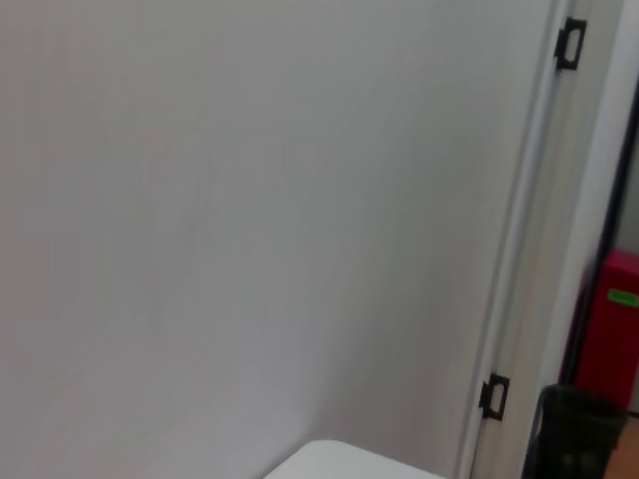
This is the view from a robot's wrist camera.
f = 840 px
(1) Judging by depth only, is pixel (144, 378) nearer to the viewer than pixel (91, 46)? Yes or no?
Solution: No
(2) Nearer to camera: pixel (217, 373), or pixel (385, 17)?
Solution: Comparing how far pixel (217, 373) and pixel (385, 17) are from the camera, the nearer is pixel (217, 373).
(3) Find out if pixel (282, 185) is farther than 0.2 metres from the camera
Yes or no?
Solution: Yes
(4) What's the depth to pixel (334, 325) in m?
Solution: In camera coordinates, pixel (334, 325) has a depth of 0.700 metres.
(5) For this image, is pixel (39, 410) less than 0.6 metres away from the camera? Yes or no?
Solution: Yes
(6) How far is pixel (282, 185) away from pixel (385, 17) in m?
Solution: The straight-line distance between pixel (282, 185) and pixel (385, 17) is 0.178 metres.
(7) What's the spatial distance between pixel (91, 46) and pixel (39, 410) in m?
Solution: Between pixel (91, 46) and pixel (39, 410), the distance is 0.171 metres.
